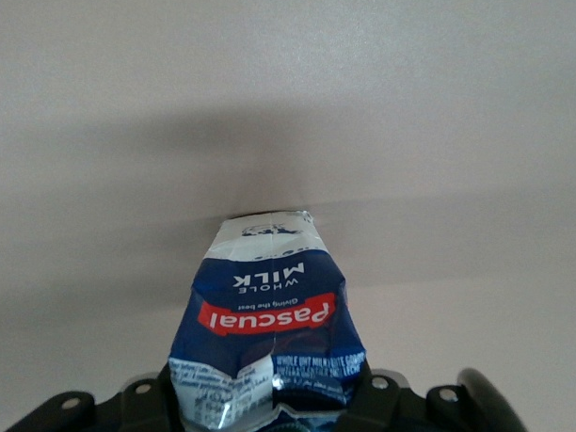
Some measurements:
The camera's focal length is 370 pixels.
The z-distance from the camera to the carton at pixel (269, 309) is 14.5 cm.
The depth gap between point (315, 341) and the farther point (177, 294) is 20.0 cm.
The depth of point (562, 230) is 30.6 cm.
Looking through the camera, point (473, 101) is about 27.0 cm away.
